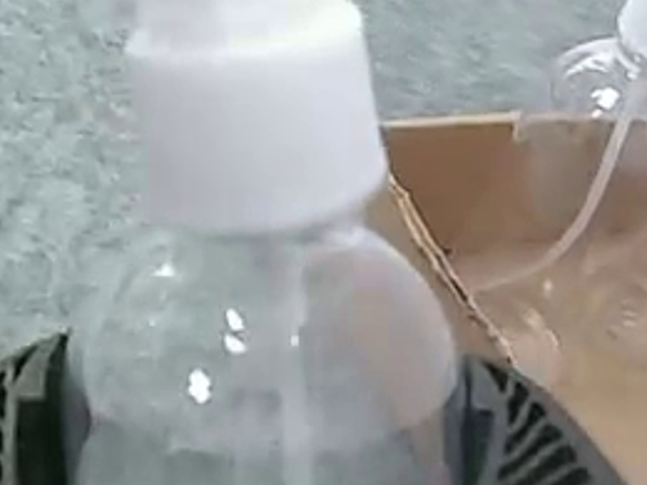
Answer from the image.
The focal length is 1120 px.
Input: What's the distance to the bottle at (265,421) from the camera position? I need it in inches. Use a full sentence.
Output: From the lens, the bottle at (265,421) is about 4.6 in away.
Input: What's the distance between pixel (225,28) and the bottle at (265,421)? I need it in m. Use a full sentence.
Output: In the real scene, pixel (225,28) and the bottle at (265,421) are separated by 0.041 m, point to point.
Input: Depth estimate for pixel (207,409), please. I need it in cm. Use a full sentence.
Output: In camera coordinates, pixel (207,409) has a depth of 11.7 cm.
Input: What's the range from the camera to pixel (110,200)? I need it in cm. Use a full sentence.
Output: In this image, the depth of pixel (110,200) is roughly 32.7 cm.
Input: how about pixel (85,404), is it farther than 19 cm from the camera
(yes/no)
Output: no
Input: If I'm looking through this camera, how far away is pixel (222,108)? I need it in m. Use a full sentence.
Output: The distance from the camera to pixel (222,108) is 0.110 m.
